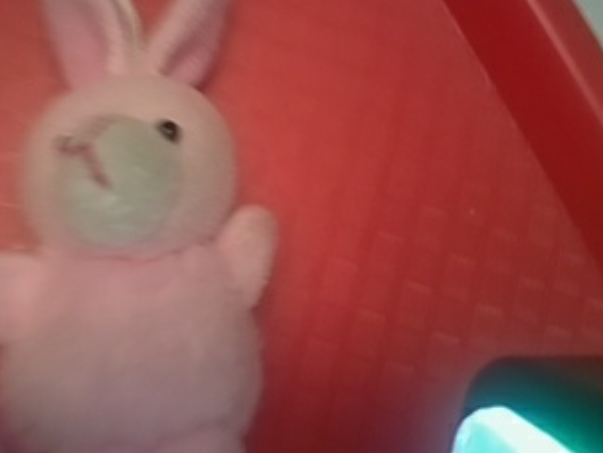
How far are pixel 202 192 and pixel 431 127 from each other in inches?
2.41

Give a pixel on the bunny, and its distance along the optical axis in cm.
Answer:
(127, 347), 9.4 cm

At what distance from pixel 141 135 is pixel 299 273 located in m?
0.05

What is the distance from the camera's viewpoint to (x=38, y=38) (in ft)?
0.40

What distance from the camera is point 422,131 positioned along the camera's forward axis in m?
0.14

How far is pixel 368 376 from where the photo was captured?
133 mm

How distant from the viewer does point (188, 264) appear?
100 millimetres

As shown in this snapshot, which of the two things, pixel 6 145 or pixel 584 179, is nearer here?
pixel 6 145

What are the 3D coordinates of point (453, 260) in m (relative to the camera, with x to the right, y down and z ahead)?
(0.031, 0.007, 0.141)

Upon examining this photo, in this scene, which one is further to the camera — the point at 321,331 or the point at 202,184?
the point at 321,331

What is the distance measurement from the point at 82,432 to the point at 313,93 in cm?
8.0

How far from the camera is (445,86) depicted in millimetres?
145

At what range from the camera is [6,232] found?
0.382 feet

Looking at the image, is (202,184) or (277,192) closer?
(202,184)

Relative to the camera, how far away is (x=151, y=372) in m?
0.10

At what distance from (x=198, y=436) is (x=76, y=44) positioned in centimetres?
7.2

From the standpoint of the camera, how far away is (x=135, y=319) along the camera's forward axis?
95 millimetres

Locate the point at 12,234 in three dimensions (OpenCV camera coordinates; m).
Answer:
(-0.054, 0.002, 0.117)
